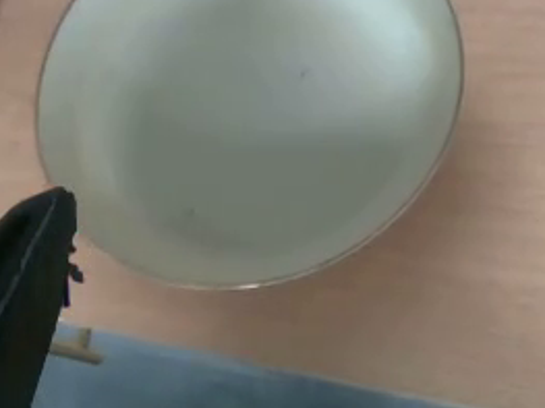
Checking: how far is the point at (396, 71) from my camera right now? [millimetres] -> 232 millimetres
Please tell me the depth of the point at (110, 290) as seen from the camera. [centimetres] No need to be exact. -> 23 centimetres
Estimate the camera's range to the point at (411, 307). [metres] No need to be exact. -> 0.21 metres
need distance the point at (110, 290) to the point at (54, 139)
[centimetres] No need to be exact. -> 5 centimetres
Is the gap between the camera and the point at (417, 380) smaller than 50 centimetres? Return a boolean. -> true
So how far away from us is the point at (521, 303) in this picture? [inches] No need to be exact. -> 8 inches
